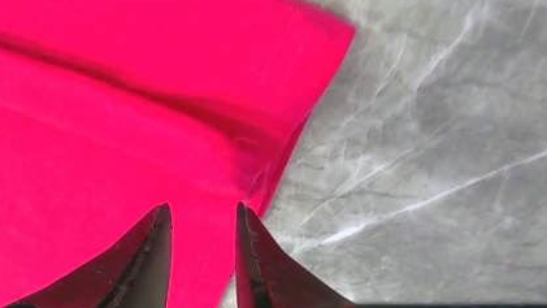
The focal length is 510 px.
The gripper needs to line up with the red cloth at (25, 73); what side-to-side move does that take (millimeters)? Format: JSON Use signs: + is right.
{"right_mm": -72}
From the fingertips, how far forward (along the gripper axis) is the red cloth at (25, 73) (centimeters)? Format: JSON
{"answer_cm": 7.1}
